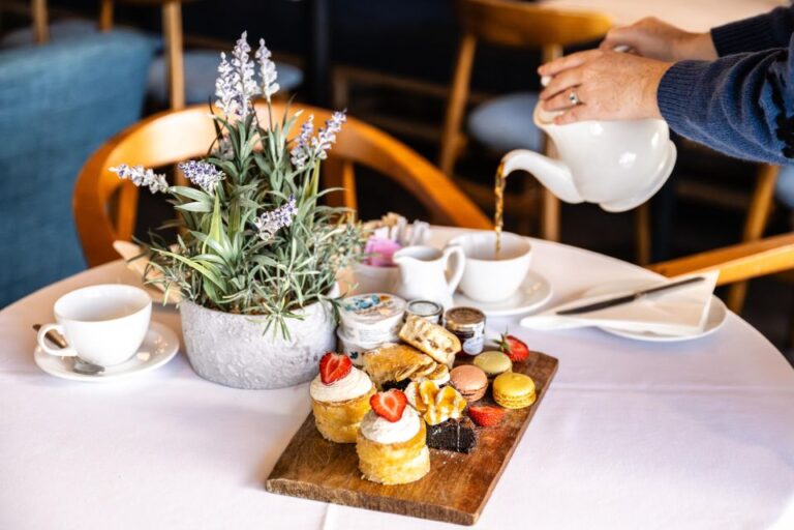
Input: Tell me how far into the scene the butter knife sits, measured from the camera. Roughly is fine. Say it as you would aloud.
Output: One hundred sixty-six centimetres
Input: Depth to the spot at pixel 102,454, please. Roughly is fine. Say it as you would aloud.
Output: One hundred thirty-nine centimetres
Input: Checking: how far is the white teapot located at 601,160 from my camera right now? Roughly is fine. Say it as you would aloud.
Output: One hundred sixty-one centimetres
